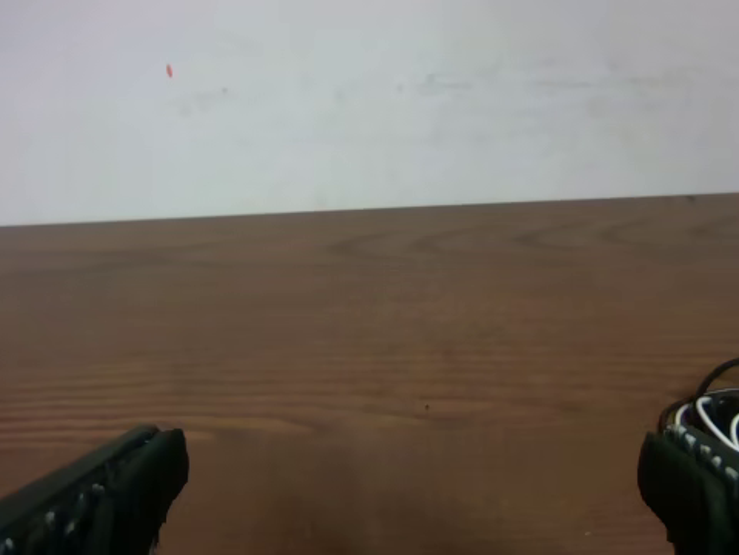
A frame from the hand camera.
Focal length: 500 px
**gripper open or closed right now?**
open

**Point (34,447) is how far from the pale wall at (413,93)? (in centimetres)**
46.6 centimeters or so.

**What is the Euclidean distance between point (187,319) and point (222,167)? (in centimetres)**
Looks like 23.4 centimeters.

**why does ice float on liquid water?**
Ice is less dense than liquid water because its molecules lock into a more open structure when it freezes.

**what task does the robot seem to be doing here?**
can't tell from this view

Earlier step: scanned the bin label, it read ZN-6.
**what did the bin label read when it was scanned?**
ZN-6

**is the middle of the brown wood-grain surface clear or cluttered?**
clear

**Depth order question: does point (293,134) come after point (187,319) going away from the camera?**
Yes

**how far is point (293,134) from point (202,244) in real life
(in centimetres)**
Approximately 16.0 centimeters.

